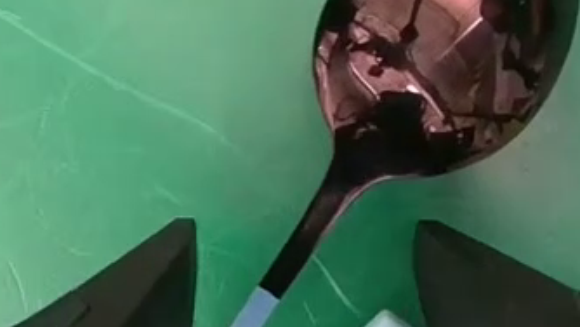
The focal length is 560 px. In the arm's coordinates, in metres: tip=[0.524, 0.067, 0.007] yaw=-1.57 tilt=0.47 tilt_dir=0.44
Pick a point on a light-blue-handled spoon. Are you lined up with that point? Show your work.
Light-blue-handled spoon: pixel (450, 0)
Where the gripper would land: (308, 242)
Offset right in the image ≈ 0.026 m
Offset up in the image ≈ 0.041 m
Image right, in the arm's axes = (cos(yaw), sin(yaw)) = (cos(-1.57), sin(-1.57)) = (0.001, -1.000)
Image up, in the arm's axes = (-sin(yaw), cos(yaw)) = (1.000, 0.001)
Move = offset right × image right + offset up × image up = 0.026 × (0.001, -1.000) + 0.041 × (1.000, 0.001) = (0.041, -0.026) m
New position = tip + move = (0.524, 0.067) + (0.041, -0.026) = (0.565, 0.041) m
Length of the move = √(0.041² + (-0.026)²) = 0.049 m
Lined up (within 0.02 m)? 0.049 ≥ 0.02, so no
